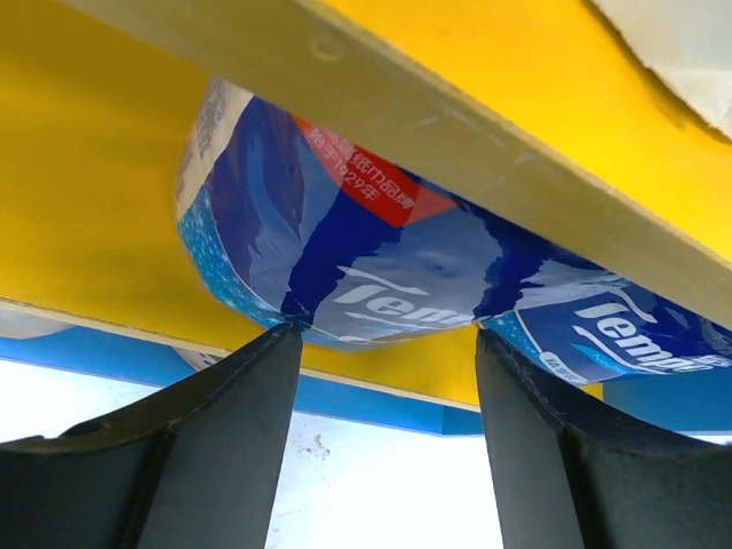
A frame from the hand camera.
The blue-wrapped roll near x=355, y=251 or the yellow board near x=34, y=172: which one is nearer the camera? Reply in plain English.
Between the yellow board near x=34, y=172 and the blue-wrapped roll near x=355, y=251, the nearer to the camera turns out to be the blue-wrapped roll.
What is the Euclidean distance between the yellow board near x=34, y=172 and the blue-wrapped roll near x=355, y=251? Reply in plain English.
The estimated distance from the blue-wrapped roll near x=355, y=251 to the yellow board near x=34, y=172 is 0.11 meters.
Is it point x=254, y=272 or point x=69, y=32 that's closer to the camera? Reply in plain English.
Of point x=254, y=272 and point x=69, y=32, the shallower in depth is point x=254, y=272.
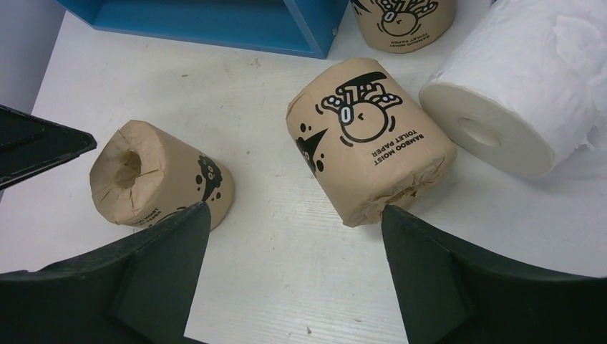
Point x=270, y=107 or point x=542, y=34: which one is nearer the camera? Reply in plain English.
Between point x=542, y=34 and point x=270, y=107, the nearer to the camera turns out to be point x=542, y=34.
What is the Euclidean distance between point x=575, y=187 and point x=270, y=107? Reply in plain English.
The estimated distance from point x=270, y=107 to point x=575, y=187 is 0.31 meters.
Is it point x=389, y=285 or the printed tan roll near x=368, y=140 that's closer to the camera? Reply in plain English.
Of point x=389, y=285 and the printed tan roll near x=368, y=140, the shallower in depth is the printed tan roll near x=368, y=140.
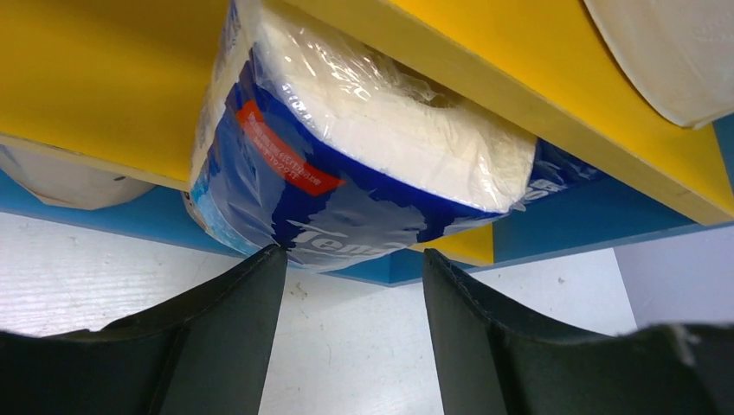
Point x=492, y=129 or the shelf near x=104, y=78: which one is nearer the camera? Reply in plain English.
Between the shelf near x=104, y=78 and point x=492, y=129, the nearer to the camera turns out to be point x=492, y=129.
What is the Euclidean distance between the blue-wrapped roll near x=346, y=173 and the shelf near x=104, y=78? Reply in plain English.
The estimated distance from the shelf near x=104, y=78 to the blue-wrapped roll near x=346, y=173 is 0.14 meters.
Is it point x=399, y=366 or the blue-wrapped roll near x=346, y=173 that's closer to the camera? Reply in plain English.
Of point x=399, y=366 and the blue-wrapped roll near x=346, y=173, the shallower in depth is the blue-wrapped roll near x=346, y=173.
